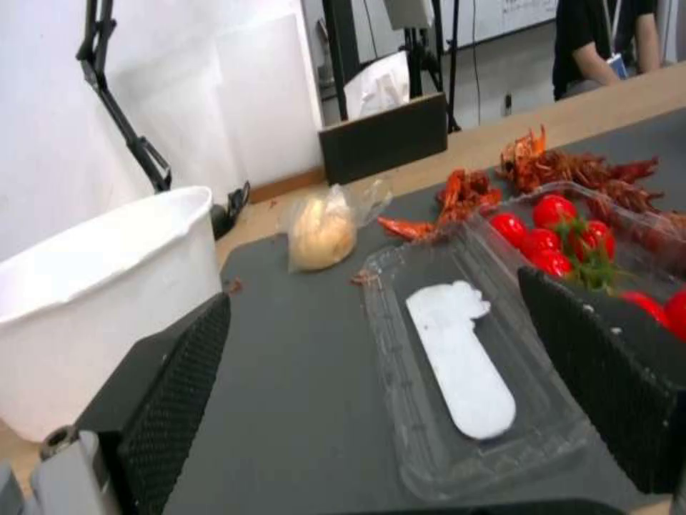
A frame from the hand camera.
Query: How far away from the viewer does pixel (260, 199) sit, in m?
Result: 0.684 meters.
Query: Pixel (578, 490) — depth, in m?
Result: 0.147 meters.
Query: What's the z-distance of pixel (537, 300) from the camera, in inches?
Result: 4.2 inches.
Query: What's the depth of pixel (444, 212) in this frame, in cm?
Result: 33.9 centimeters.
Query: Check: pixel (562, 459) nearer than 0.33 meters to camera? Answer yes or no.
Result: Yes.
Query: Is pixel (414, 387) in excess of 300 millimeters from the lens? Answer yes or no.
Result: No.
